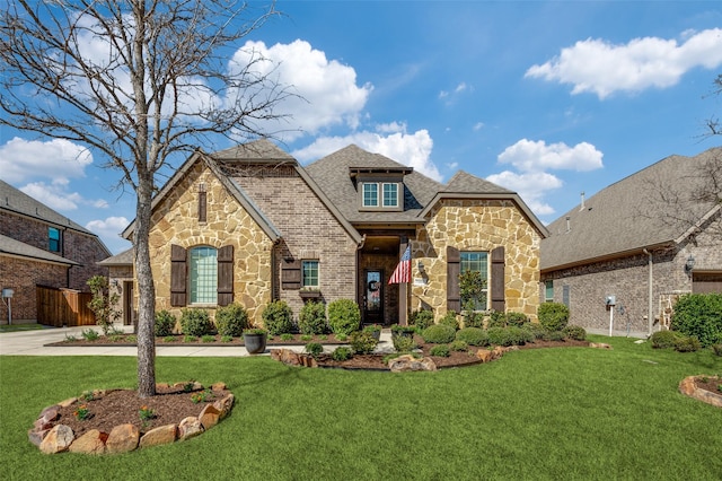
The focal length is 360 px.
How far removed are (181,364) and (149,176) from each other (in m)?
4.94

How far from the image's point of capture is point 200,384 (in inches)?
270

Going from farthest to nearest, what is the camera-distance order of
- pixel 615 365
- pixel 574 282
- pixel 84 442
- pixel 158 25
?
pixel 574 282, pixel 615 365, pixel 158 25, pixel 84 442

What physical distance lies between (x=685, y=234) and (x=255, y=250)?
53.8ft

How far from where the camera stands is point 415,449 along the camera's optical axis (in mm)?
4852

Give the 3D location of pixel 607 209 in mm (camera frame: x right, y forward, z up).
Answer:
(14457, 21297, 1819)

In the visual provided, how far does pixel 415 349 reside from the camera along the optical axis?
10516mm

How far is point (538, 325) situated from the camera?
1351 cm

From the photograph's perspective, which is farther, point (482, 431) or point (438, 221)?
point (438, 221)

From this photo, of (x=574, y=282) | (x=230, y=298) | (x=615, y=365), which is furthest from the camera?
(x=574, y=282)

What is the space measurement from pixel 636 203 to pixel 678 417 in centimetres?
1658

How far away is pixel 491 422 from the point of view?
5.64 metres

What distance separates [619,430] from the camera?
213 inches

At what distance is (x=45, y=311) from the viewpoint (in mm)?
20125

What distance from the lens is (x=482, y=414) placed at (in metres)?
5.94

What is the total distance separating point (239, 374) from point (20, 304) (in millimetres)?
18996

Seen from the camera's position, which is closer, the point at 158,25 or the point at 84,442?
the point at 84,442

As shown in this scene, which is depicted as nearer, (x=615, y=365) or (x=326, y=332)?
(x=615, y=365)

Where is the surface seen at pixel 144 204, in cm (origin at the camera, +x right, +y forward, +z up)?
(-372, 625, 61)

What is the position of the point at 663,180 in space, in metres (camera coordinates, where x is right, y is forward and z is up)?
(15.12, 18.12, 3.01)

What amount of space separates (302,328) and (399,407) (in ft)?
25.5

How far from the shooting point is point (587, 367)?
28.5 feet

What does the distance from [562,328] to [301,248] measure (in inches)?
405
